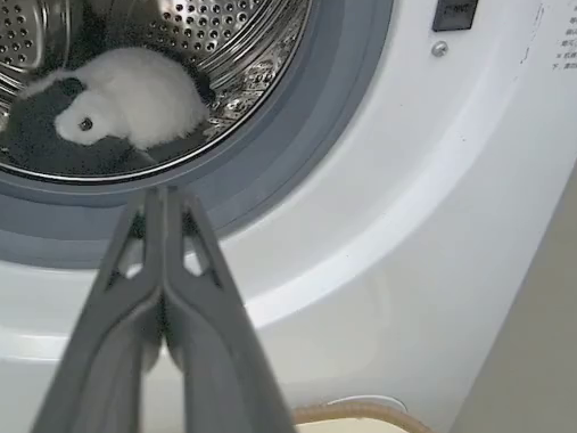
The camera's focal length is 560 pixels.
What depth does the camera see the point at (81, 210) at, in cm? I'd estimate 40.6cm.
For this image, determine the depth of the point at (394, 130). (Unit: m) The point at (394, 130) sits about 0.376m away.
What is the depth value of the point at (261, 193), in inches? That's 15.0in.
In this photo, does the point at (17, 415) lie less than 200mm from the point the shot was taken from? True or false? false
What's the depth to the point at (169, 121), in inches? 22.0in.
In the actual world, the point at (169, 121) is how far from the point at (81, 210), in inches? Approximately 7.2in.
